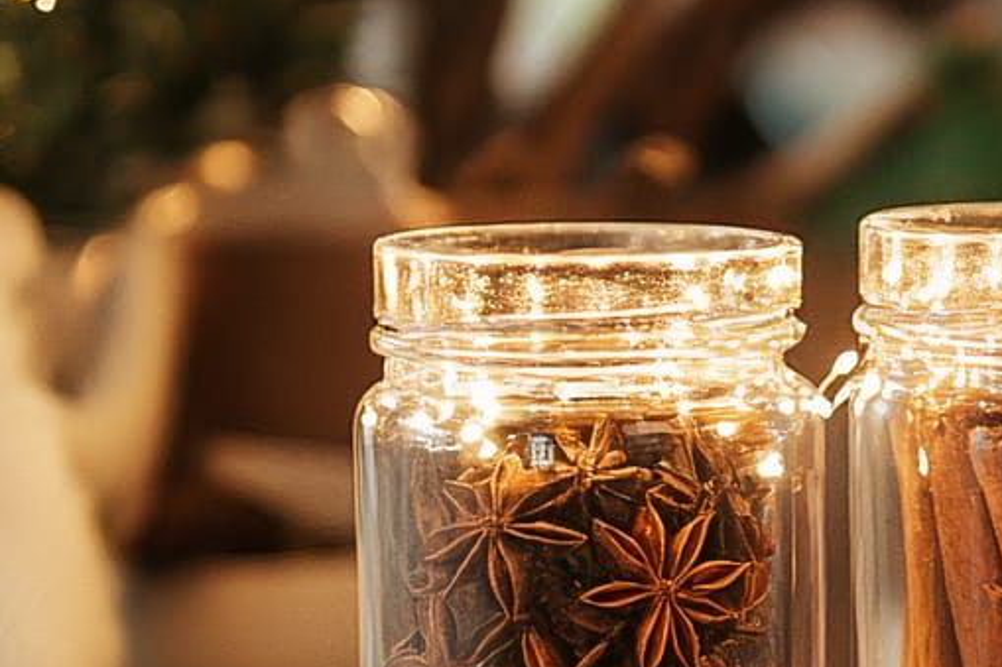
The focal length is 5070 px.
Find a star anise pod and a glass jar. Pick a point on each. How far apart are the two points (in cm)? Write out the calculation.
Star anise pod: at (672, 587), depth ≈ 80.5 cm
Glass jar: at (589, 620), depth ≈ 80.0 cm
Difference across the image ≈ 1.4 cm
Depth difference = 80.5 - 80.0 = 0.5 cm
Distance = √(difference across the image² + depth difference²) = √(1.4² + 0.5²) = 1.5 cm
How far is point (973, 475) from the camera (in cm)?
82.5
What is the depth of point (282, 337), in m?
1.101
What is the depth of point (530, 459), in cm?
80.4
